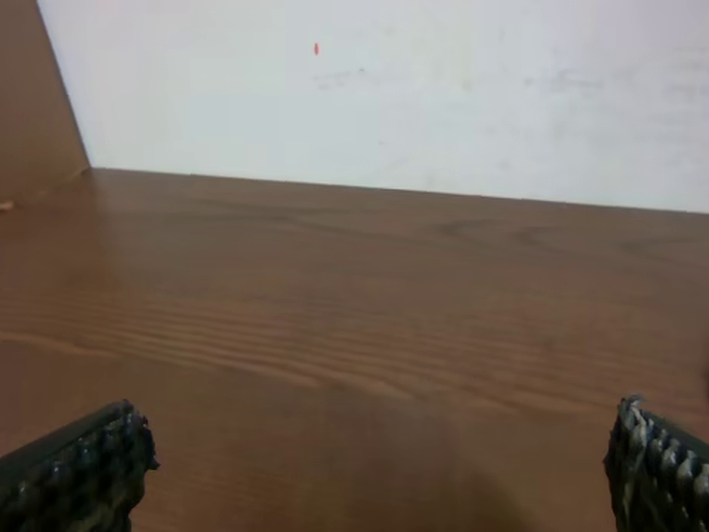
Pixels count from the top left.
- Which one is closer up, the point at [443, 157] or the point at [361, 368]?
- The point at [361, 368]
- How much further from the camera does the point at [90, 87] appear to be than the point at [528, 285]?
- 9.0 inches
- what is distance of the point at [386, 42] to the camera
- 21.3 inches
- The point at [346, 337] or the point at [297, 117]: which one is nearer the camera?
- The point at [346, 337]
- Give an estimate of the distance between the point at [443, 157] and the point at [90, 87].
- 18.8 inches
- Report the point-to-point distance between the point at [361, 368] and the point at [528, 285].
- 7.2 inches
